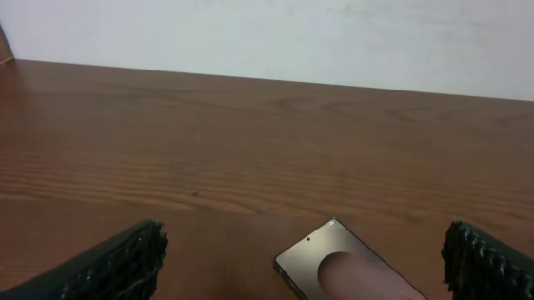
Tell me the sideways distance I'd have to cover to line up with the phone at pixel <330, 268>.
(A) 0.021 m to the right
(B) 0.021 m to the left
(A) 0.021 m to the right
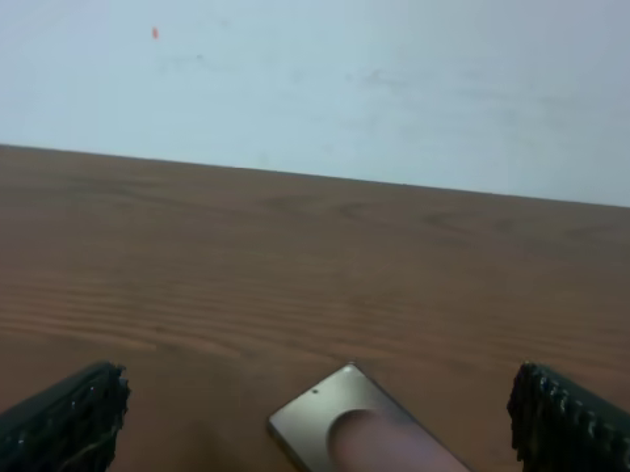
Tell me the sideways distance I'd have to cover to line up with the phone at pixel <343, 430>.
0.013 m to the right.
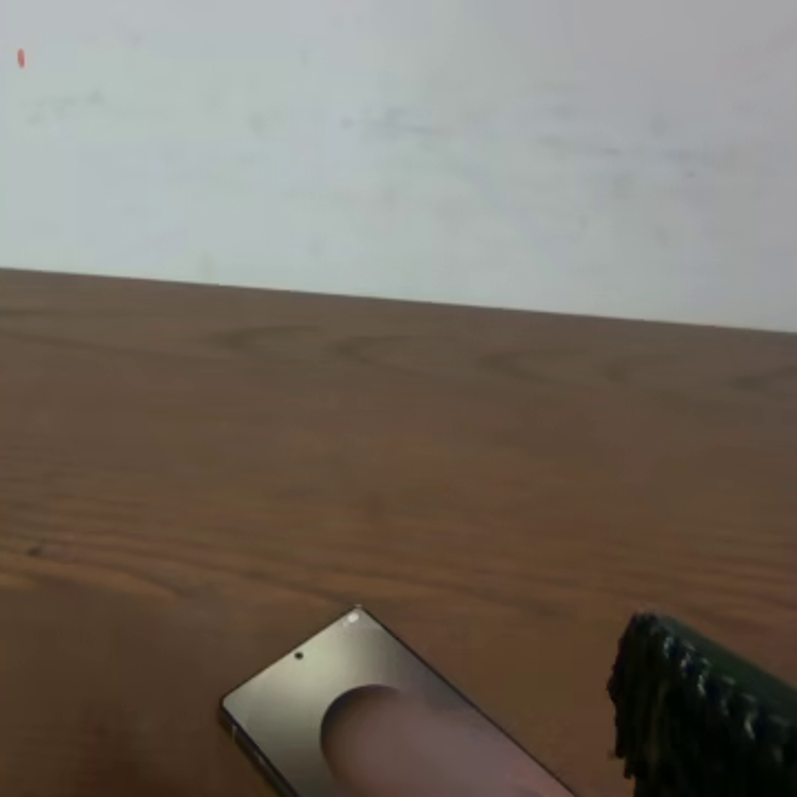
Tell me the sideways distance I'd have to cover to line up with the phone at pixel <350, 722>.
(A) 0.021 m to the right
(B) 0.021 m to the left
(A) 0.021 m to the right
